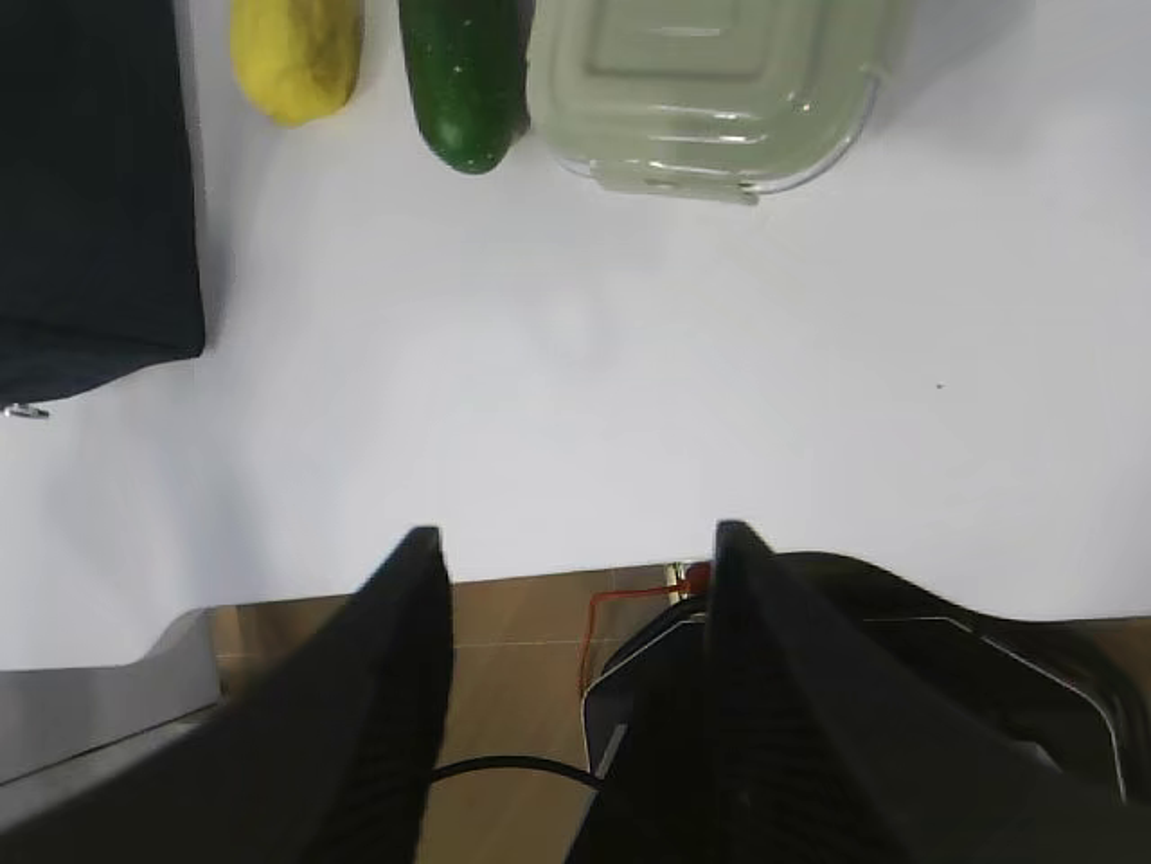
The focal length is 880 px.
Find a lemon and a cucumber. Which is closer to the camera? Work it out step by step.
Lemon: at (295, 58), depth ~ 35.0 cm
Cucumber: at (463, 80), depth ~ 30.3 cm
Comparison: 30.3 < 35.0
Closer to the camera: cucumber
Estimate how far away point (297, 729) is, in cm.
7.4
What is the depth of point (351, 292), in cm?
38.6
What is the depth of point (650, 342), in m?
0.316
